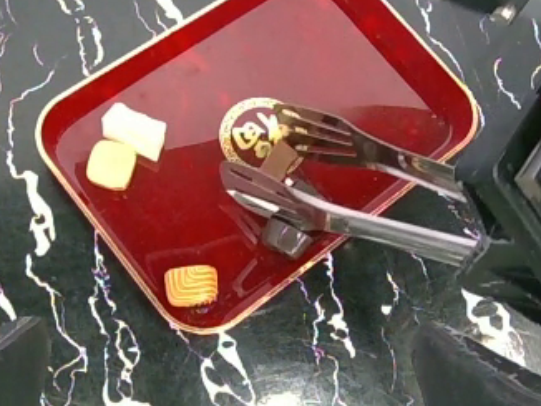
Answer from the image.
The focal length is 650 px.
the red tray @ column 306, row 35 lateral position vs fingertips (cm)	4.4 right
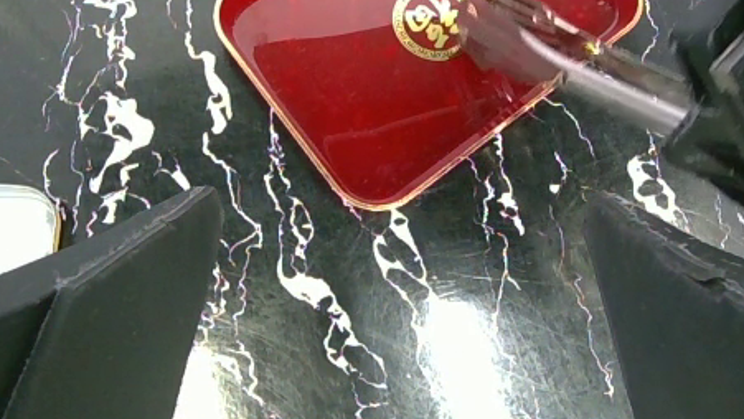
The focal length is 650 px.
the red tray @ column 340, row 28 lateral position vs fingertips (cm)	4.4 left
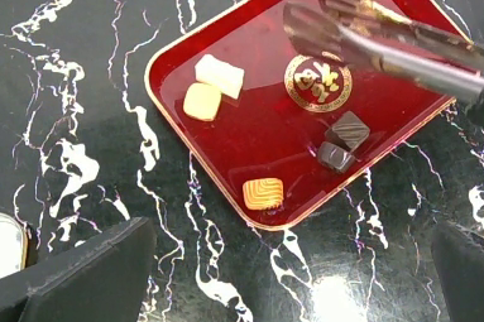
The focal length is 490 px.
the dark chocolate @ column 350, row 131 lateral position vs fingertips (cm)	3.9 right
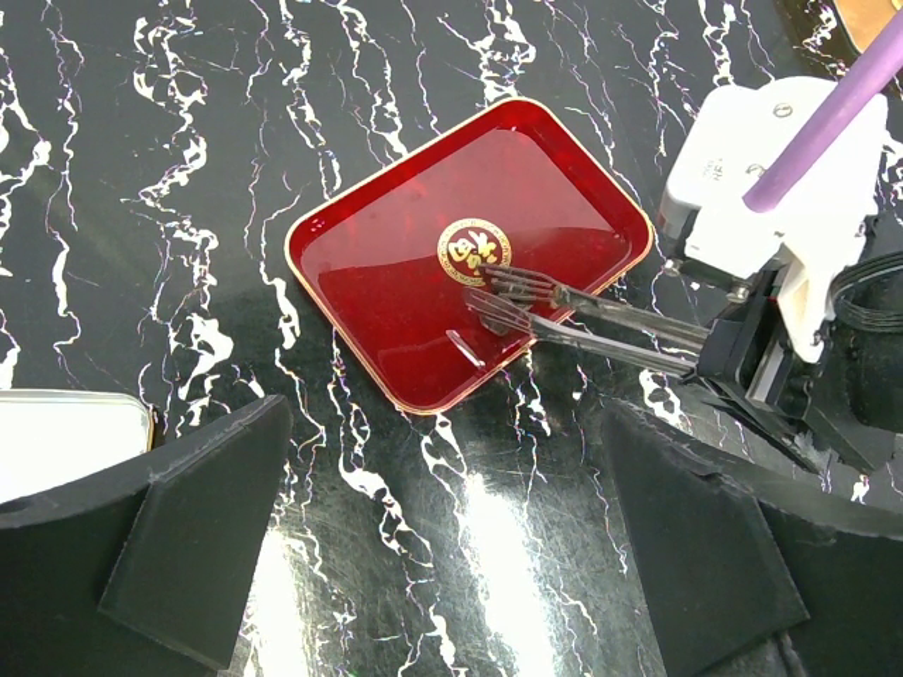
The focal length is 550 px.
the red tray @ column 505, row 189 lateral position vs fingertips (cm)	4.1 right
